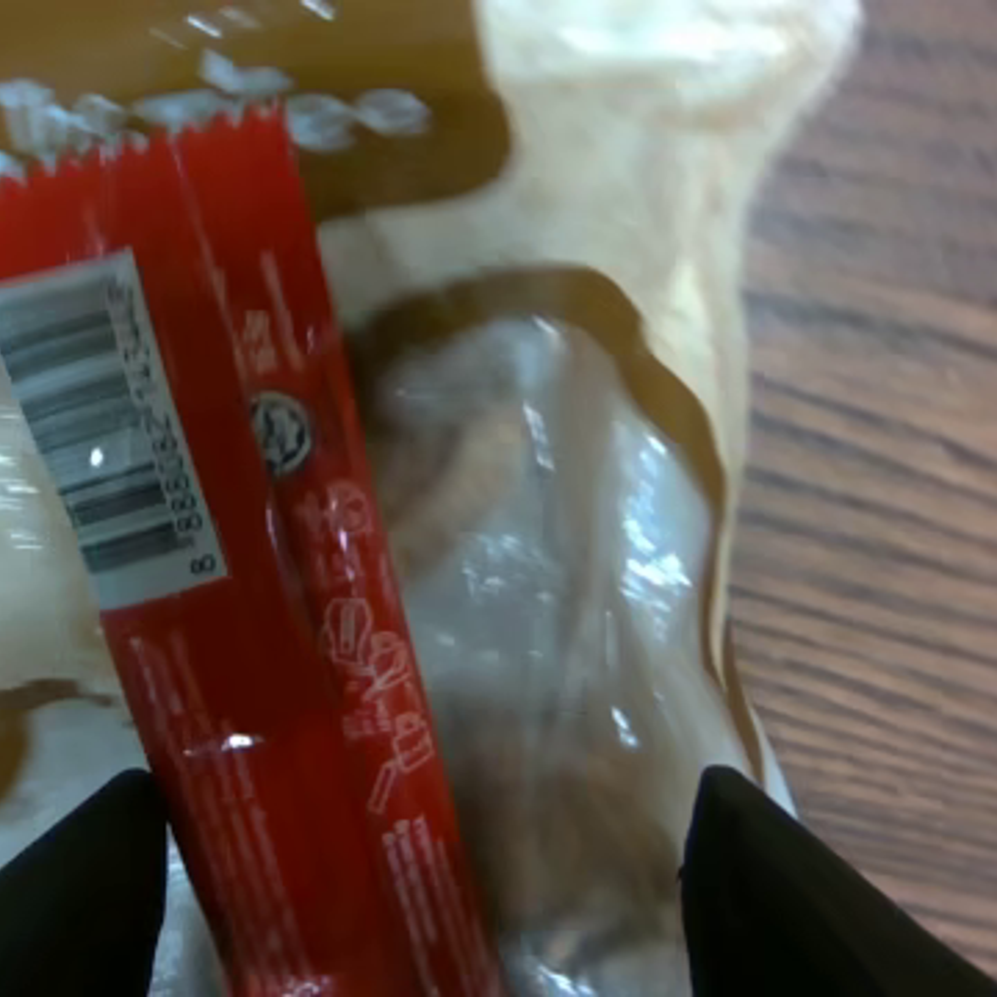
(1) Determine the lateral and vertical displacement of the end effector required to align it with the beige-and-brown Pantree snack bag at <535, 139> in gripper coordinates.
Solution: 1.6 cm to the right; 6.3 cm up
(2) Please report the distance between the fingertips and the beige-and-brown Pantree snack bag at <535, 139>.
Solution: approx. 8.2 cm
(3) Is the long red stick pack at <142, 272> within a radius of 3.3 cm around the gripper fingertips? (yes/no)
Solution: no
